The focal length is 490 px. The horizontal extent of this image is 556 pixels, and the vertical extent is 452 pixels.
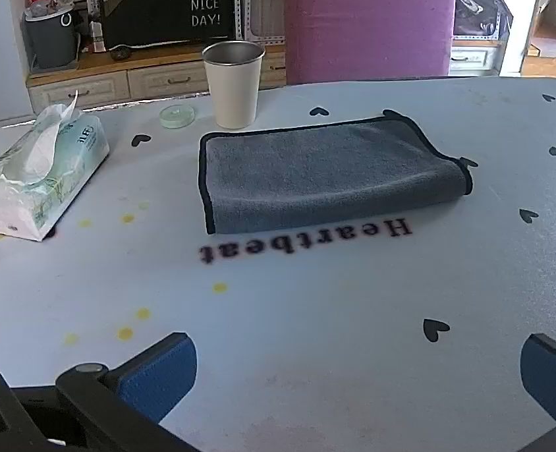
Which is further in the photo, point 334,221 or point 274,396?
point 334,221

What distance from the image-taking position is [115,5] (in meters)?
2.00

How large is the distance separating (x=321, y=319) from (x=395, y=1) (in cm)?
183.2

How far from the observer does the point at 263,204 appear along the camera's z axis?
0.50 m

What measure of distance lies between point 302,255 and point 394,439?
20.7 cm

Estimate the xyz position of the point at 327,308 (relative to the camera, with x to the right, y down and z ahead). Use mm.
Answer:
(43, 74, 437)

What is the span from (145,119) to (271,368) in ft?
1.48

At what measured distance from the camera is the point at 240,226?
0.50 metres

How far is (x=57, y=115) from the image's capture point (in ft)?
1.82

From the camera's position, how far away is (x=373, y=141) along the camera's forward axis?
0.62m

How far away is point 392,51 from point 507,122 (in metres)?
1.45

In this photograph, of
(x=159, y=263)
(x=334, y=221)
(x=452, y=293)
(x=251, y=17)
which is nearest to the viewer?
(x=452, y=293)

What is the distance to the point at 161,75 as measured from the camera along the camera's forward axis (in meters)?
2.16

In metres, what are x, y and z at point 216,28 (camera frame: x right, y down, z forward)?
(-0.306, -0.900, 2.135)

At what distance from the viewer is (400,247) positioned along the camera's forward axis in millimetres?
492

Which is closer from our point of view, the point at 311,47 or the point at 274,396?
the point at 274,396

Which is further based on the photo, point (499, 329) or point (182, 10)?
point (182, 10)

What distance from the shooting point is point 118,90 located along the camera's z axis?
216.0 cm

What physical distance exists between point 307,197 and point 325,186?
0.03 meters

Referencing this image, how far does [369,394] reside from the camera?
0.37 metres

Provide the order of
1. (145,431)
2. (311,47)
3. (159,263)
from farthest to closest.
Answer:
1. (311,47)
2. (159,263)
3. (145,431)

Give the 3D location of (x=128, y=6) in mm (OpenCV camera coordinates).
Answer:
(-708, -977, 2011)

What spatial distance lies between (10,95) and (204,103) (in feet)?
6.04
